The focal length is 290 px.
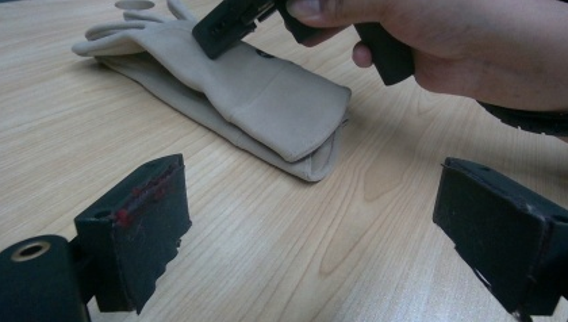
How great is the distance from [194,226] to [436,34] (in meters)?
0.160

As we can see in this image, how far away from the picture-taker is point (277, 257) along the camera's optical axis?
0.473 ft

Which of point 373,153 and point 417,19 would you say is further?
point 373,153

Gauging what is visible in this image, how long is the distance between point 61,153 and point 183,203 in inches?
5.56

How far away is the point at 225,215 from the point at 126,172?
6.8 cm

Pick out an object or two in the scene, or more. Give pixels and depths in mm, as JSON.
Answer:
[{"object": "top glove", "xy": [268, 94], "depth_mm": 203}]

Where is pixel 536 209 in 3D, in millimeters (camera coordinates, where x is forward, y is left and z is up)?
(63, -55, -10)

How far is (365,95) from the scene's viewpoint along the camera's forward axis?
0.906 ft

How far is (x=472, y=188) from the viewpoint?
0.259ft

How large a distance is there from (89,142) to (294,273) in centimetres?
15.6

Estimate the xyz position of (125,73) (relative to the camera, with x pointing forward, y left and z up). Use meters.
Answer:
(0.251, 0.138, 0.075)

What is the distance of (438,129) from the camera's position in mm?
247

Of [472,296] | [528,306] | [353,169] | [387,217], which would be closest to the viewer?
[528,306]

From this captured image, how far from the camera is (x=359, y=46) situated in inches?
7.54

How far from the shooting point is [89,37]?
24.5 cm

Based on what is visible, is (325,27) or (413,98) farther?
(413,98)

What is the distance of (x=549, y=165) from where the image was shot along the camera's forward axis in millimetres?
225

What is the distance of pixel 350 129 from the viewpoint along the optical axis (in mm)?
233
